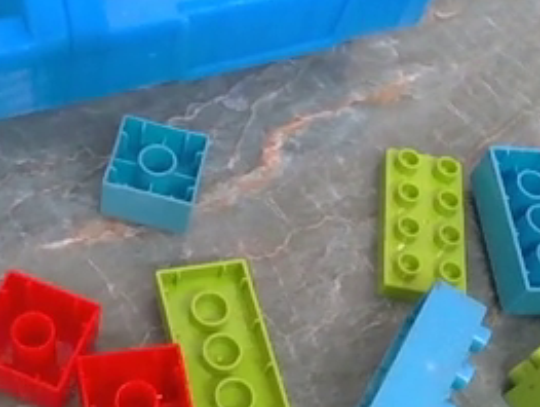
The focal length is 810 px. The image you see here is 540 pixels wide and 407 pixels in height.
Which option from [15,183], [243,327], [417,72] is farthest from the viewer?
[417,72]

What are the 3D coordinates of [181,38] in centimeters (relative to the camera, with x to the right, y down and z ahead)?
(-3.1, -5.7, 28.9)

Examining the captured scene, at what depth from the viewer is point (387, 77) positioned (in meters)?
0.36

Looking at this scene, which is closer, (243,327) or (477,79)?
(243,327)

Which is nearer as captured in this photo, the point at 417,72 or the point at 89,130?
the point at 89,130

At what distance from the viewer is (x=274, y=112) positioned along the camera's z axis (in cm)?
34.0

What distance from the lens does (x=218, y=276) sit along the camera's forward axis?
0.28 meters

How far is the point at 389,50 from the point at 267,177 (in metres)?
0.10

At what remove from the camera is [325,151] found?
33.4 cm

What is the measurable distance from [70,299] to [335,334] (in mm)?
96

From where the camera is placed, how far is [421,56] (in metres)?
0.38

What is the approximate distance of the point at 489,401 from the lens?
0.932ft

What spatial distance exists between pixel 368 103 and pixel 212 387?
0.15 metres

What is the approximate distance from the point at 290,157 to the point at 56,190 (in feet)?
0.31

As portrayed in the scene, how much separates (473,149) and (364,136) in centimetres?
4.8

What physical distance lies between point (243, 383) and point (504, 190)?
0.13 metres

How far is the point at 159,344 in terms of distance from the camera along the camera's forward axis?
269 millimetres

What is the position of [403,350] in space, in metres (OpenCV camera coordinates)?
(0.042, 0.046, 0.252)

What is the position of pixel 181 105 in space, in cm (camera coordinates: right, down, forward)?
(-3.6, -3.9, 33.1)

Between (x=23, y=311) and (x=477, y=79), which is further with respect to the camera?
(x=477, y=79)

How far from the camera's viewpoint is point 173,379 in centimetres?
24.6

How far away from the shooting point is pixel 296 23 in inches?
12.46

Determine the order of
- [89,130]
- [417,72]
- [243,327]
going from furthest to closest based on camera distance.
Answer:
1. [417,72]
2. [89,130]
3. [243,327]
